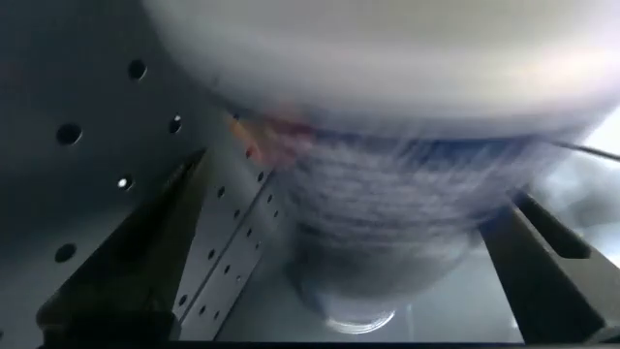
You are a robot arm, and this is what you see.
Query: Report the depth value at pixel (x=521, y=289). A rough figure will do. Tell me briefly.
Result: From the lens, pixel (x=521, y=289) is about 87mm away.
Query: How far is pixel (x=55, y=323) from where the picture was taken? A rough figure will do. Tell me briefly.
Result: From the viewpoint of this photo, pixel (x=55, y=323) is 62mm away.
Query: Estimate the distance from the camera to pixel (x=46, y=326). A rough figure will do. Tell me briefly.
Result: In this image, the depth of pixel (x=46, y=326) is roughly 62mm.
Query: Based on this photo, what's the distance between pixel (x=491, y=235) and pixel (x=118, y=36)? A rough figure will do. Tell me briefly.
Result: As the crow flies, pixel (x=491, y=235) to pixel (x=118, y=36) is 121mm.
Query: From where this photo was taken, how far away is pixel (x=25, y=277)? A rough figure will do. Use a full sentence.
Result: The distance between the camera and pixel (x=25, y=277) comes out to 81mm.
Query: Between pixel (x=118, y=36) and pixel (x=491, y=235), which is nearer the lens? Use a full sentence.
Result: The nearer to the camera, of pixel (x=491, y=235) and pixel (x=118, y=36), is pixel (x=118, y=36).
